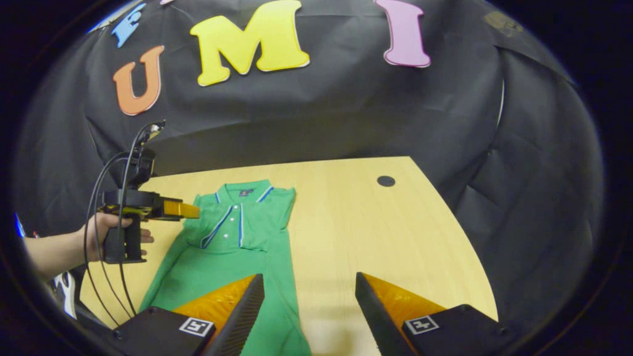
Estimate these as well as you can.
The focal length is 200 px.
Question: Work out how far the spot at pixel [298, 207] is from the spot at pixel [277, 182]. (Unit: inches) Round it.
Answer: 6in

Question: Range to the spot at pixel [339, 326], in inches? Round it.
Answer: 8in

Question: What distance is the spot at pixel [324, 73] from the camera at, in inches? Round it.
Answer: 19in

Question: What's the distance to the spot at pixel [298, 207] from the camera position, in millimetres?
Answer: 479mm

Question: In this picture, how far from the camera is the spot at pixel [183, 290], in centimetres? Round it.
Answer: 26cm

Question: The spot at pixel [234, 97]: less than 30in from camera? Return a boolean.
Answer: true

